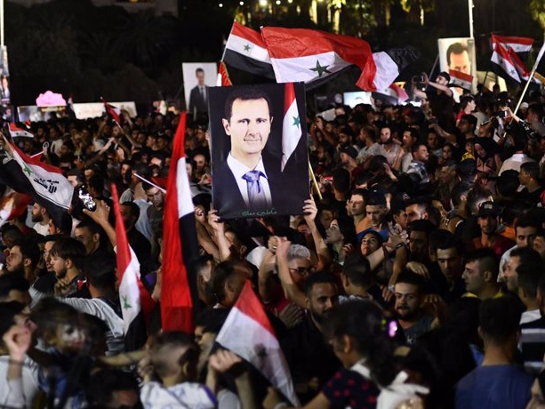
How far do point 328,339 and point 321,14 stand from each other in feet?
196

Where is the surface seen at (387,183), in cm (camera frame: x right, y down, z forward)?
(113, -21, 1189)

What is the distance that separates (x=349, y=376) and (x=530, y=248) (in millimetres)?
2717

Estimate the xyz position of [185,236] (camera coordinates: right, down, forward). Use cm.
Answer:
(-49, 18, 687)

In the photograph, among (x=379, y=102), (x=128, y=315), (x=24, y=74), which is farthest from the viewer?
(x=24, y=74)

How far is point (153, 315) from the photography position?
7.12m

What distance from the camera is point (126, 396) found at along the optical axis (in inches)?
221

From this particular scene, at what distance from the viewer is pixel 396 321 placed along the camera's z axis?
22.9 ft

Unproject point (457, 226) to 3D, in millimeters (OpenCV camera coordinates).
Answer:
(1568, 185, 10263)

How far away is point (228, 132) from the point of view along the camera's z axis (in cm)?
912

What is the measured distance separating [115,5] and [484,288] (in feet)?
211

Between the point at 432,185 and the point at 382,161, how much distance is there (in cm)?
84

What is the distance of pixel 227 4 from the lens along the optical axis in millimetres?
70117

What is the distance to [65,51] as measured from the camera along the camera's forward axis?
5800 cm

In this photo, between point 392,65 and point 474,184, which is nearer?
point 474,184

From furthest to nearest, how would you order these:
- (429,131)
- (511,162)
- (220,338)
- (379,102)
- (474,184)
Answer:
1. (379,102)
2. (429,131)
3. (511,162)
4. (474,184)
5. (220,338)

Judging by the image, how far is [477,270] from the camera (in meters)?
7.54

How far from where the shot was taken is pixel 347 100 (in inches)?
1367

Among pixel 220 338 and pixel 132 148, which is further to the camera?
pixel 132 148

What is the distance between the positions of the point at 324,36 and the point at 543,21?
32.3 meters

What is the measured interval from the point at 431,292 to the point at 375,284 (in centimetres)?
125

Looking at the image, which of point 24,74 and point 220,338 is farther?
point 24,74

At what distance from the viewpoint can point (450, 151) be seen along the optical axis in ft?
48.8
